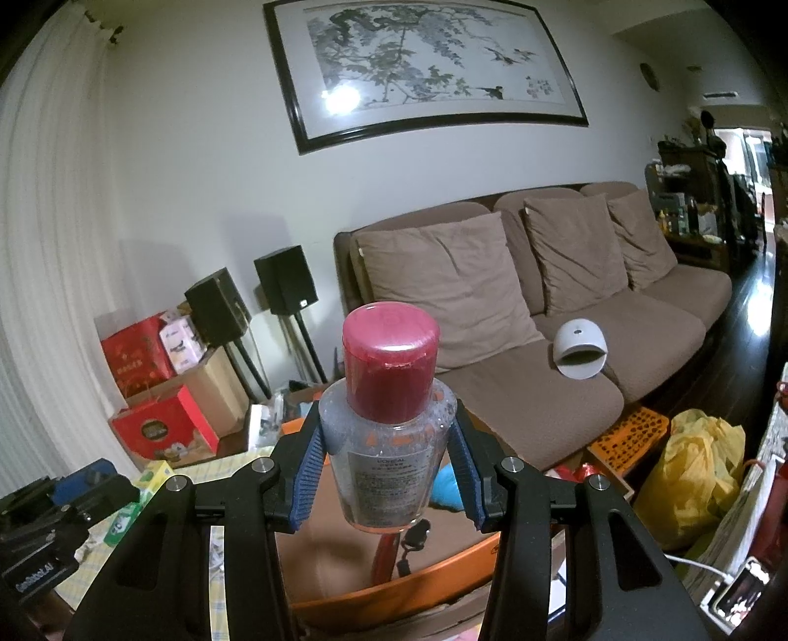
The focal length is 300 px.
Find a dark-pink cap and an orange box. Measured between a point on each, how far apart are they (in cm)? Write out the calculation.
Dark-pink cap: pixel (390, 368), depth ≈ 7.3 cm
Orange box: pixel (374, 587), depth ≈ 16.0 cm
Offset in the image plane ≈ 17.9 cm
Depth offset = 16.0 − 7.3 = 8.7 cm
Total distance = √(offset in the image plane² + depth offset²) = √(17.9² + 8.7²) = 19.9 cm
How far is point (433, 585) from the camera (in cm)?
17.4
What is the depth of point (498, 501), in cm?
6.7
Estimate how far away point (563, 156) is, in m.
1.272
